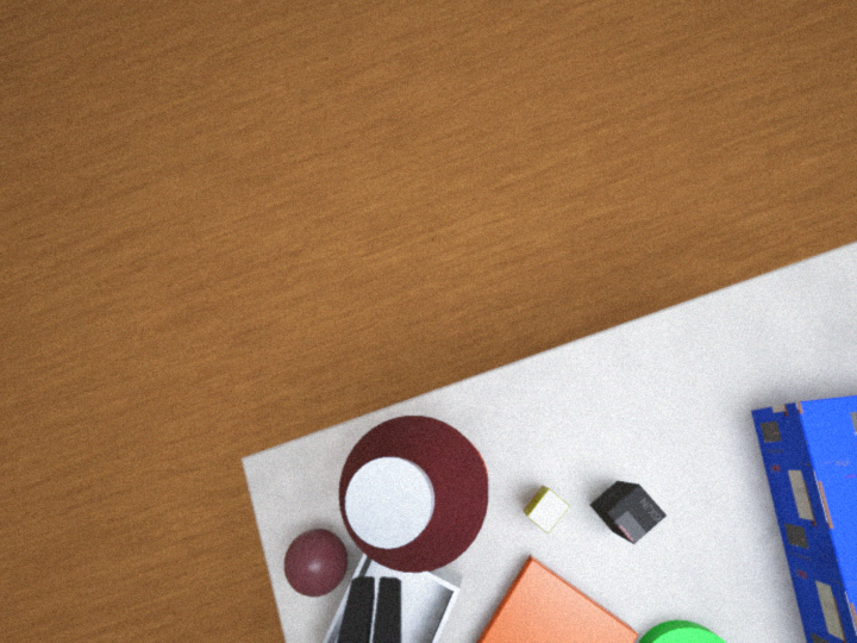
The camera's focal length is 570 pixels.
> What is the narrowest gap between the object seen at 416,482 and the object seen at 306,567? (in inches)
1.6
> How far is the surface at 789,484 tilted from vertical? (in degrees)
0
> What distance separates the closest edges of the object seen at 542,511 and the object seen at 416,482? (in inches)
1.0
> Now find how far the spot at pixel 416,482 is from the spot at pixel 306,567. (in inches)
8.2
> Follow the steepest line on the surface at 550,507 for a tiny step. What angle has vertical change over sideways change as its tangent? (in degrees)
0
